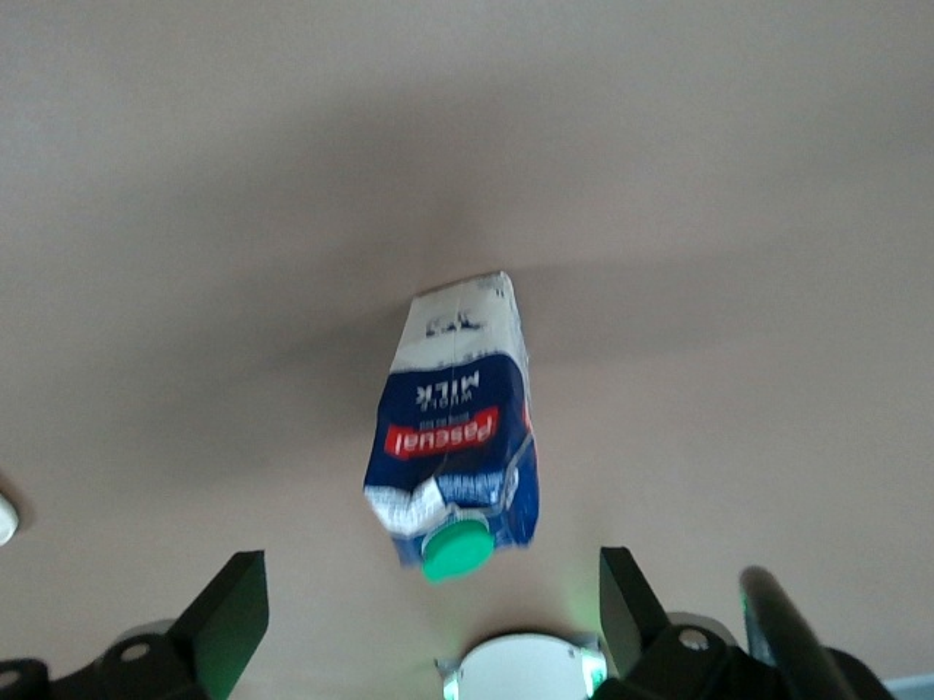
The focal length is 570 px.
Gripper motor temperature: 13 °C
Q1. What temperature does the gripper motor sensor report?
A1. 13 °C

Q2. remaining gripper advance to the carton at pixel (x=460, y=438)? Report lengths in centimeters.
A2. 10.3

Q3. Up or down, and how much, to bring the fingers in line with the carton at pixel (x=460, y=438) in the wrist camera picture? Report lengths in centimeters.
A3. up: 0.8

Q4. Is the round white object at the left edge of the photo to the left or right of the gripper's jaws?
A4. Left

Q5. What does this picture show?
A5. A blue and white Pascual milk carton with a green cap sits on a plain pale surface, with black gripper jaws at the bottom of the view.

